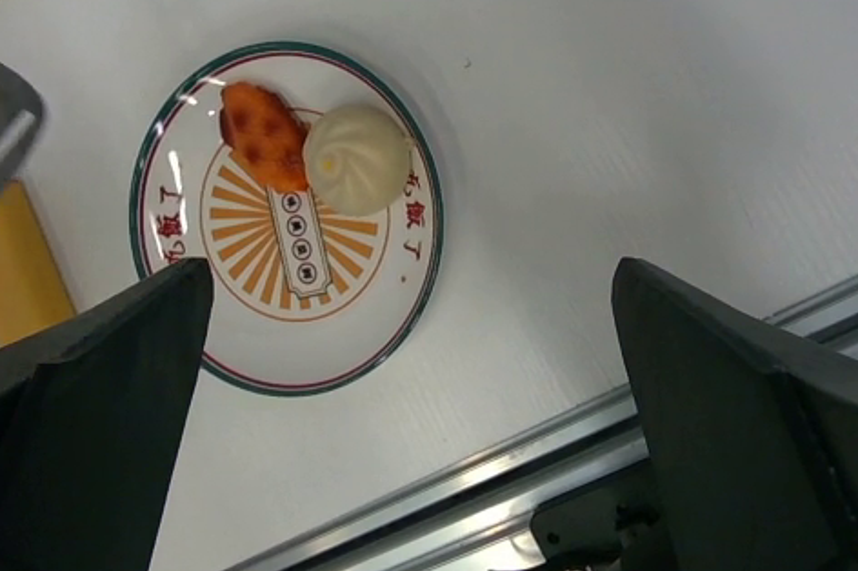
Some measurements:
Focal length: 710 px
Q1. Does the plate at (320, 290) lie on the left-hand or right-hand side of the gripper?
A1. left

